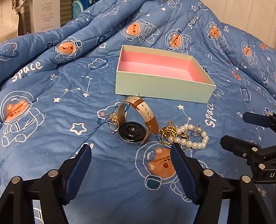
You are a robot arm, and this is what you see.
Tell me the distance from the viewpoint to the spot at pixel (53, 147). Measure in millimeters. 149
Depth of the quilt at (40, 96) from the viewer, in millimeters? 201
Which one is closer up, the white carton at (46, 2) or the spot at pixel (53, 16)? white carton at (46, 2)
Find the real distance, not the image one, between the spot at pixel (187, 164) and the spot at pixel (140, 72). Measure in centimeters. 28.4
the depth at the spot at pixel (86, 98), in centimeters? 23.4
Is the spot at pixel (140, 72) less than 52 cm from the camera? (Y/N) Y
